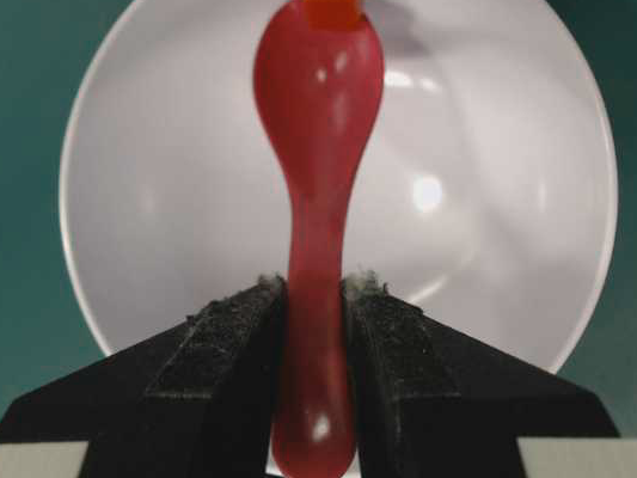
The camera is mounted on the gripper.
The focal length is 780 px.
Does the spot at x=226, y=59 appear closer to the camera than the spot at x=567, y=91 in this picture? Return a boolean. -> False
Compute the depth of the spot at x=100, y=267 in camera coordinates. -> Roughly 23.5 centimetres.
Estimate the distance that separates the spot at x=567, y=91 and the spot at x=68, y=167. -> Roughly 14.0 centimetres.
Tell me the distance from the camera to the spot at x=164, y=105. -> Roughly 24.1 centimetres.
